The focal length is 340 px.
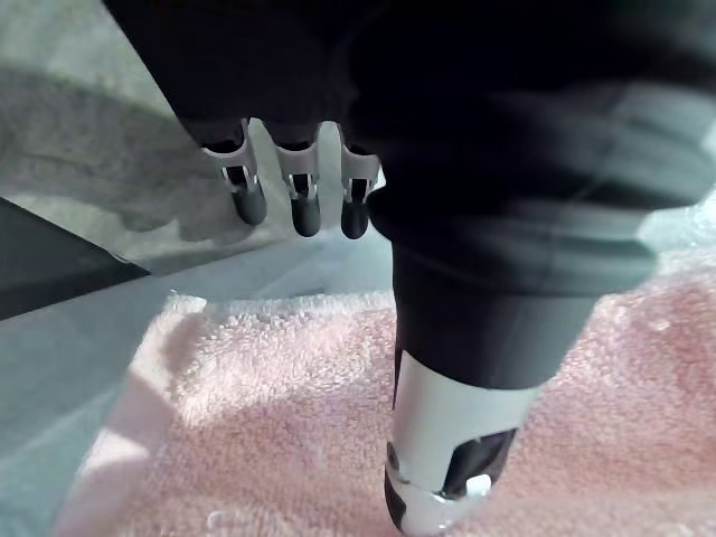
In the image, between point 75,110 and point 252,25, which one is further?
point 75,110

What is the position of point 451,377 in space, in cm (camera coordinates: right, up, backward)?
(1.5, -1.8, -6.1)

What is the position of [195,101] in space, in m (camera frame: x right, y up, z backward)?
(-0.042, 0.043, -0.082)

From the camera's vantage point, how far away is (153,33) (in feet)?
0.221

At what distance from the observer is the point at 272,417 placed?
0.366 feet

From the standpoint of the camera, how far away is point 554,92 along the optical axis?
0.041 m

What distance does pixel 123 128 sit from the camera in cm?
14.9

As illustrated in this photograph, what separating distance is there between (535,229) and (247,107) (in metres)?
0.072

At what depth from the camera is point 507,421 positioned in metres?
0.066

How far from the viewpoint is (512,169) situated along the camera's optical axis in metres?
0.047

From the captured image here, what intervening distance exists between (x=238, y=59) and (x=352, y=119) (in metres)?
0.030

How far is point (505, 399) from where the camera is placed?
6.1 centimetres

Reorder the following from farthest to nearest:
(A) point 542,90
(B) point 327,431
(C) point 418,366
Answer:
(B) point 327,431 > (C) point 418,366 > (A) point 542,90

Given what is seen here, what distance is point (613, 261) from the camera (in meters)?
0.053

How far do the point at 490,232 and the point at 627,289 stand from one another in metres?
0.032

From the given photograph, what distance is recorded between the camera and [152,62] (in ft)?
0.234

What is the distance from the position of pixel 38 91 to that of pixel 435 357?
18.2cm

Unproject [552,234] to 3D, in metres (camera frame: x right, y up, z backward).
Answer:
(0.026, 0.006, -0.049)

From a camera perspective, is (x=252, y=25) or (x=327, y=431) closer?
(x=252, y=25)

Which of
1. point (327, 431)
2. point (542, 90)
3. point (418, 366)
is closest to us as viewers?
point (542, 90)

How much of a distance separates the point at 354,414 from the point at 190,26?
12.4 cm

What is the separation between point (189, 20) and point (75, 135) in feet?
0.397

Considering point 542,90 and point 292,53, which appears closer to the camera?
point 542,90
